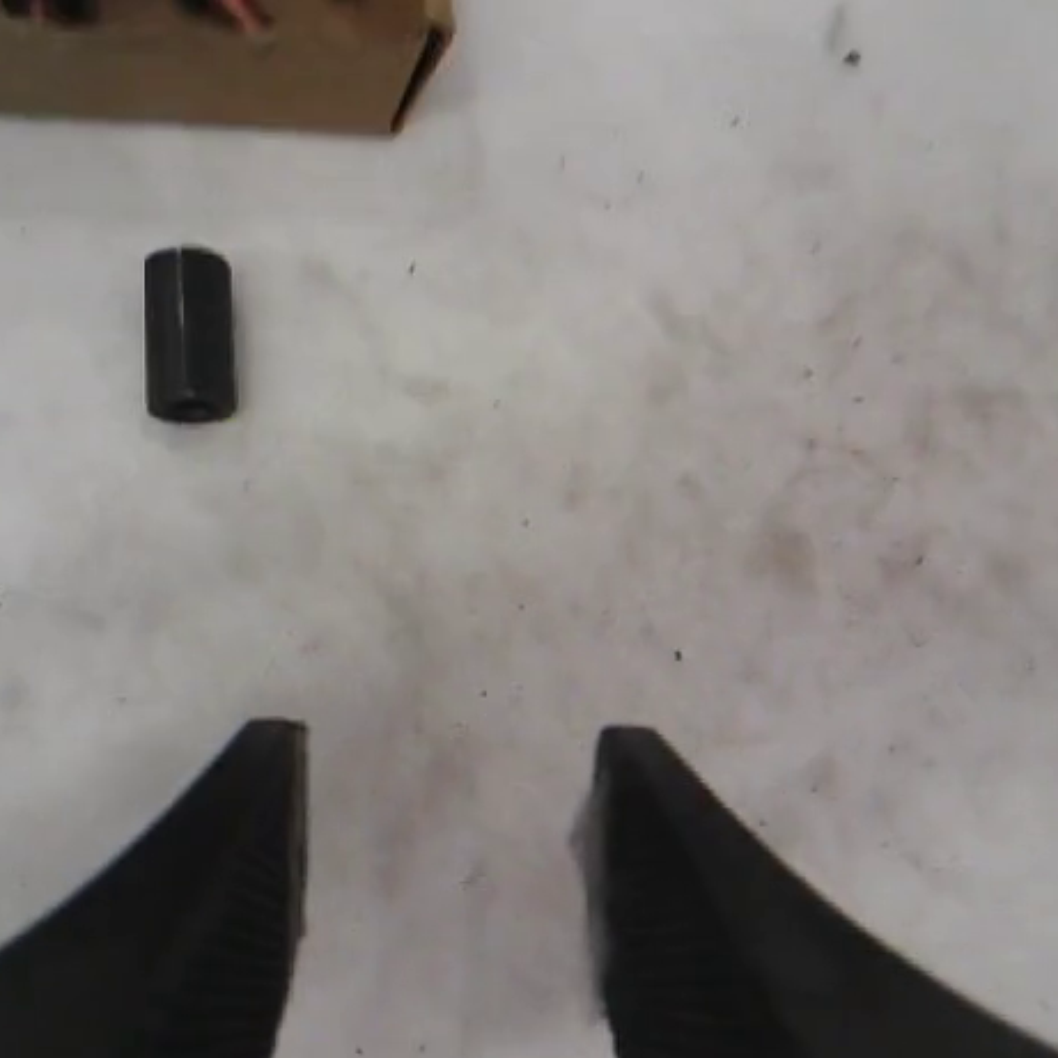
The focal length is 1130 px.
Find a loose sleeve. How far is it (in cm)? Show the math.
Location: (187, 336)
Edges: (191, 249), (191, 423)
Size in pixels = 423 - 249 = 174 px
Physical size ≈ 3.5 cm
Distance from the camera = focal length · physical size / size in pixels = 1130 · 3.5 / 174 = 22.7 cm
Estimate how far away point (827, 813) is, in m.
0.245
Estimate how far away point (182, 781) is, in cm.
21.2
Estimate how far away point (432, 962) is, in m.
0.215
